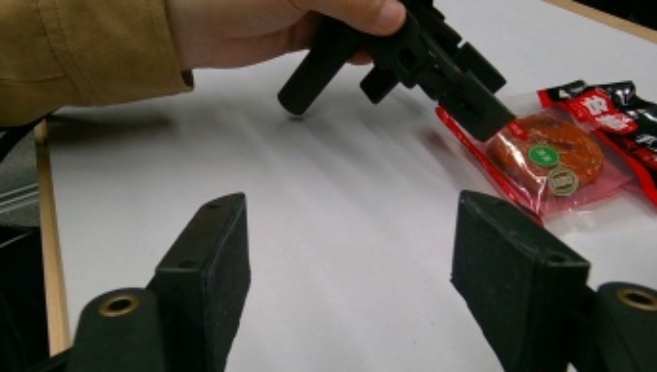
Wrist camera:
Looking at this photo, what's the depth of the surface at (303, 87) in millimetres? 286 millimeters
how far is the surface at (71, 75) from the surface at (75, 46) in real life
In millimetres, please. 19 millimeters
Find the distance between the surface at (634, 50) and the camera. In millimetres, please. 379 millimeters
Pick the nearer of the surface at (75, 46) and the surface at (571, 323). the surface at (571, 323)
